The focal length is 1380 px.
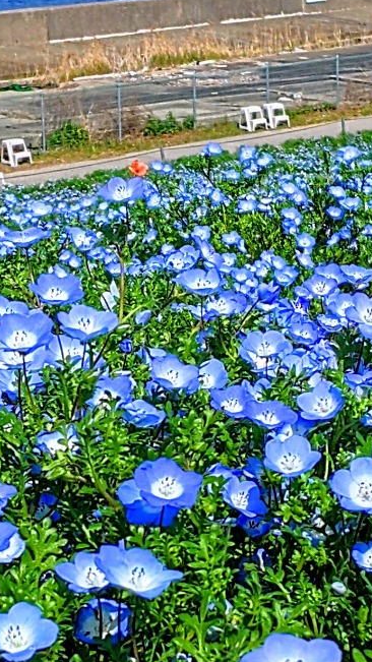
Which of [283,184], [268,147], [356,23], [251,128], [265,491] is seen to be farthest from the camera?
[356,23]

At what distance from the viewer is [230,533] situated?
9.63ft

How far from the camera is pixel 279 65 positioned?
92.5ft

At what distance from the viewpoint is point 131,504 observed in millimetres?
2647

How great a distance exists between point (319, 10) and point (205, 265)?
3305 centimetres

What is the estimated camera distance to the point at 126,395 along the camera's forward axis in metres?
3.27

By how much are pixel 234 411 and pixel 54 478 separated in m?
0.50

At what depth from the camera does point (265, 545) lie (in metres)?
2.97

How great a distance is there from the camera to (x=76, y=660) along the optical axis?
94.0 inches

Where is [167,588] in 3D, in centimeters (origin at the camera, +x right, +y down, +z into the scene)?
(-3, 47, 250)

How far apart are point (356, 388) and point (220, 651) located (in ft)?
4.37

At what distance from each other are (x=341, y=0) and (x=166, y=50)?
22.4 feet

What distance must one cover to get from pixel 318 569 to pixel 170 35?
31856 mm

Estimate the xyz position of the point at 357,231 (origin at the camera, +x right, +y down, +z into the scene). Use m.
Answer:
(0.90, -0.52, 7.28)

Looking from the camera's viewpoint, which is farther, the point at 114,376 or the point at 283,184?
the point at 283,184

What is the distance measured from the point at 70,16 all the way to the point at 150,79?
4.69 m

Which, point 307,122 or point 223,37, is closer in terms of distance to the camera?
point 307,122

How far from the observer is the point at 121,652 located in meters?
2.43

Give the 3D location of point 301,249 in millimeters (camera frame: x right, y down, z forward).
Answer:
(536, -377, 6436)

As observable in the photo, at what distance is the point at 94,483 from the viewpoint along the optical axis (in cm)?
282

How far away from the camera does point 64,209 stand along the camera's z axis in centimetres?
895

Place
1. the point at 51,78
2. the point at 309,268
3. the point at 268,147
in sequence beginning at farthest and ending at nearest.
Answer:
1. the point at 51,78
2. the point at 268,147
3. the point at 309,268
